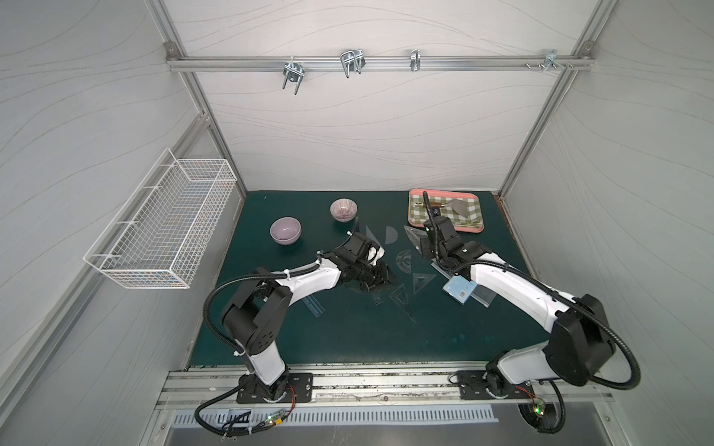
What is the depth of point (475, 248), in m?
0.616
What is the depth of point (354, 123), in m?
1.003
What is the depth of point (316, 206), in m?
1.117
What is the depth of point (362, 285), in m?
0.810
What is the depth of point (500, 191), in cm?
126.3
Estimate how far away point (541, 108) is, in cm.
96.5
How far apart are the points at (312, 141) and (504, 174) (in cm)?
84.6
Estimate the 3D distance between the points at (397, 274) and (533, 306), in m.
0.536
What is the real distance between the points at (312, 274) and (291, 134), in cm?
66.9
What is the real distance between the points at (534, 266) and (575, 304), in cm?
69.1
